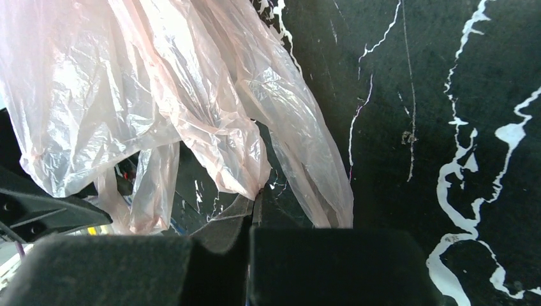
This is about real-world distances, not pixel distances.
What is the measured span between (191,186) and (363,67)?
22.7 centimetres

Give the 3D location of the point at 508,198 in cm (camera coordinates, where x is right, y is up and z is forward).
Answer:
(8.2, -1.5, 9.5)

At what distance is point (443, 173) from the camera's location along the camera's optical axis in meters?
0.11

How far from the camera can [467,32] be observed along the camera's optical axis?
88mm

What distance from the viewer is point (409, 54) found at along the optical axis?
0.337 ft

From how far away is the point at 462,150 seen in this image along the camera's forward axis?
10.0 centimetres

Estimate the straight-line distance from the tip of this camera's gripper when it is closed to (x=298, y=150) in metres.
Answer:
0.03

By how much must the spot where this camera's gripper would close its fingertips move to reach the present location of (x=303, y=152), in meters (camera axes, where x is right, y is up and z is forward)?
(0.026, 0.019, 0.005)

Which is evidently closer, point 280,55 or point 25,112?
point 280,55

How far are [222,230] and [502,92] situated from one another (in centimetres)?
9.8

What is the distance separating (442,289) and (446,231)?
31 mm

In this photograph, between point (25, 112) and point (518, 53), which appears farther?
point (25, 112)

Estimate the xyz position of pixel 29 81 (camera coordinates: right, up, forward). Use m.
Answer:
(-0.146, 0.045, 0.165)

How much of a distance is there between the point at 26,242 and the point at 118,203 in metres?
0.08

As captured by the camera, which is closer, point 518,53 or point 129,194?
point 518,53

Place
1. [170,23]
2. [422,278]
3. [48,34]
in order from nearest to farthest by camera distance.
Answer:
1. [422,278]
2. [170,23]
3. [48,34]

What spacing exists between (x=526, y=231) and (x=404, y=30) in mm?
83

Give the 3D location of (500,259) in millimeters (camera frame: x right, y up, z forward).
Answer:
(86, -39, 103)

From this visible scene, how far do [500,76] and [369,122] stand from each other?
0.05 meters

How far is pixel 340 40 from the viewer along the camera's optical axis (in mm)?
121

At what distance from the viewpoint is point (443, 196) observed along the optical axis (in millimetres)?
110

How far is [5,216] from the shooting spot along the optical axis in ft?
0.74

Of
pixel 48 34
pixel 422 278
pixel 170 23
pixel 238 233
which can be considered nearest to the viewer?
pixel 422 278

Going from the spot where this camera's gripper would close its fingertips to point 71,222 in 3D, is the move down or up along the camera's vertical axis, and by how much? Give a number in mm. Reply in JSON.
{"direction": "down", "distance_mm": 41}

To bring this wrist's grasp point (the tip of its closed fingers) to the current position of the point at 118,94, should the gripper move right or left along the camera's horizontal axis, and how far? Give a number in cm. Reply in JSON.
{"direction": "left", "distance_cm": 8.4}

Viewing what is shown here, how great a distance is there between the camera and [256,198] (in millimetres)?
116

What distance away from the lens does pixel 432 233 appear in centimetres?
11.8
